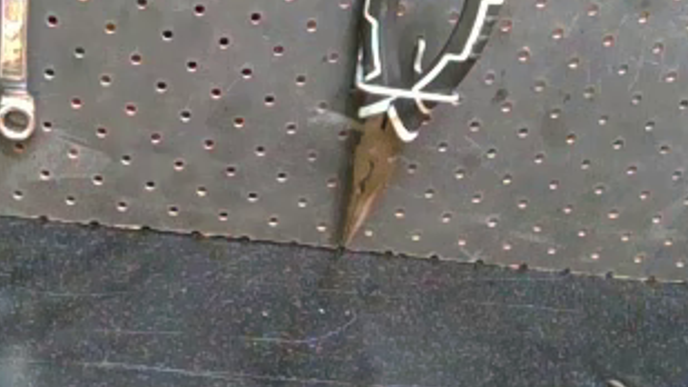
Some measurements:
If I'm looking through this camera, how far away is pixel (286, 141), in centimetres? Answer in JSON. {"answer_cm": 35.6}
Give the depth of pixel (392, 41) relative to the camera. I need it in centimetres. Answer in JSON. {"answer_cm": 34.1}
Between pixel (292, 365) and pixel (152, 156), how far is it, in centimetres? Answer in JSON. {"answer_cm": 12.1}
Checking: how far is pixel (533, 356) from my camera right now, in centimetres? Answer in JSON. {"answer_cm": 35.9}
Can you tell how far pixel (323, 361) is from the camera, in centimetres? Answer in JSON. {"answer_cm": 31.9}
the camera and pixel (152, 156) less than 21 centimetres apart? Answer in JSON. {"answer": false}
